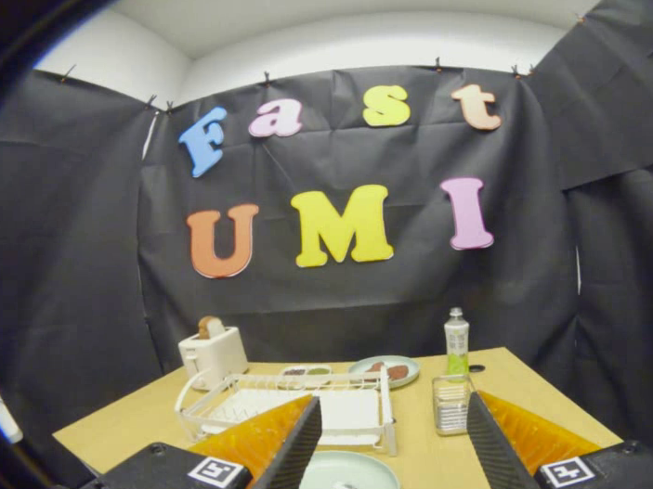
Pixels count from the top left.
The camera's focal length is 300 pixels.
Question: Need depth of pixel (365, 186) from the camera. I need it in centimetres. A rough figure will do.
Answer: 106

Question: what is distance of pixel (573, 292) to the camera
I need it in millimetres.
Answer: 797

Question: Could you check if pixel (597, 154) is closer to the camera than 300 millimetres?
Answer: no

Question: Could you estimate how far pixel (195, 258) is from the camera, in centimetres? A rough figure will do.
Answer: 112

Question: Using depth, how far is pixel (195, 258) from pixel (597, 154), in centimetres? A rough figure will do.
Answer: 154

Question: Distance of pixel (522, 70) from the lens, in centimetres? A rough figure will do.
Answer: 99

